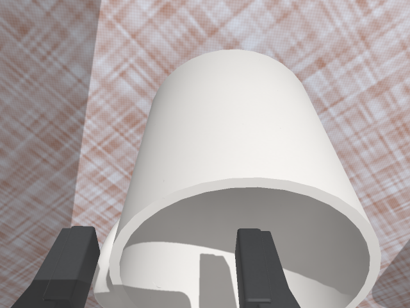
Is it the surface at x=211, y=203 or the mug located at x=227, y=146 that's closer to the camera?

The mug located at x=227, y=146

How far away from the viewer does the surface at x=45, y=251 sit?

23.1 cm

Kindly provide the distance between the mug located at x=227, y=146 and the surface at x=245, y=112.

1.9 cm

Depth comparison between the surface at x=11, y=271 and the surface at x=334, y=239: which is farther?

The surface at x=11, y=271

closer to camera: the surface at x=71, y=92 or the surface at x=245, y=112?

The surface at x=245, y=112

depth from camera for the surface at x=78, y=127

17.6 cm

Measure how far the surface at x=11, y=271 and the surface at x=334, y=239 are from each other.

21.8 cm

